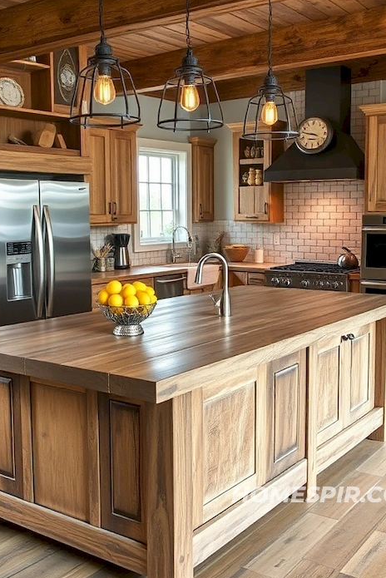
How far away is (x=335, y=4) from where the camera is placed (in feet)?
16.1

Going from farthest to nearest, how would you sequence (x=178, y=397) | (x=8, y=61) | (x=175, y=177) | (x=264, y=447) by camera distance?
(x=175, y=177) > (x=8, y=61) > (x=264, y=447) > (x=178, y=397)

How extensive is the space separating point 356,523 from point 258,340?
108 cm

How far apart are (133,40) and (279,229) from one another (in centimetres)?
281

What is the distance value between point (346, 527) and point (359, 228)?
4.39 meters

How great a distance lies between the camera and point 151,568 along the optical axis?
2.59m

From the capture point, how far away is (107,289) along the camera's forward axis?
123 inches

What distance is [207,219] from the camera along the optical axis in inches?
322

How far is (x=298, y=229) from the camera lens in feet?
24.8

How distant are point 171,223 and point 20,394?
16.8 feet

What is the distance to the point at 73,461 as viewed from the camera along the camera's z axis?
289 centimetres

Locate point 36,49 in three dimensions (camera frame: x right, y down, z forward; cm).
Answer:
(-106, -162, 465)

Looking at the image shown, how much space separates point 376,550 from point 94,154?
4.51m

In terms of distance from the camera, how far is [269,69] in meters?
3.76

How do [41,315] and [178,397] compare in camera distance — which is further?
[41,315]

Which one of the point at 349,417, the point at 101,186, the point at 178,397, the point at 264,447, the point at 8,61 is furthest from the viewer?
the point at 101,186

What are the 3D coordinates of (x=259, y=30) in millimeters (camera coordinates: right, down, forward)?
(545, -2107, 5623)

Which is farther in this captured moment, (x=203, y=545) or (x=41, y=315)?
(x=41, y=315)

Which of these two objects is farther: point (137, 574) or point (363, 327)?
point (363, 327)

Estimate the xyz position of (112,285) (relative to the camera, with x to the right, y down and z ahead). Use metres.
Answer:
(-0.37, -0.02, 3.13)

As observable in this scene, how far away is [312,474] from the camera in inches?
141

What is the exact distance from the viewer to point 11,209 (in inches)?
200

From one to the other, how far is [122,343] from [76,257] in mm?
2752
